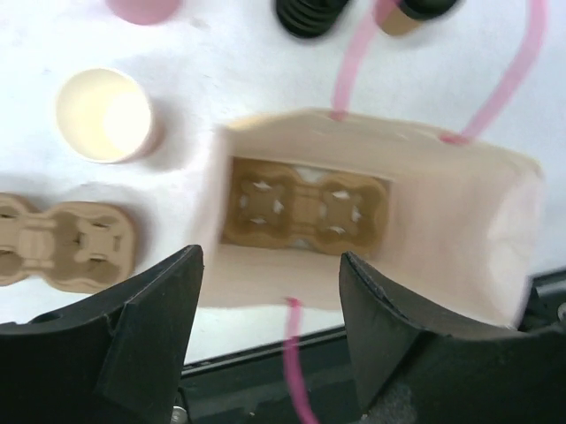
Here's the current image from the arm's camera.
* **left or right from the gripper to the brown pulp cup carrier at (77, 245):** Left
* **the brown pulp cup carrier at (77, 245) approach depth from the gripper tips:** 15.8 centimetres
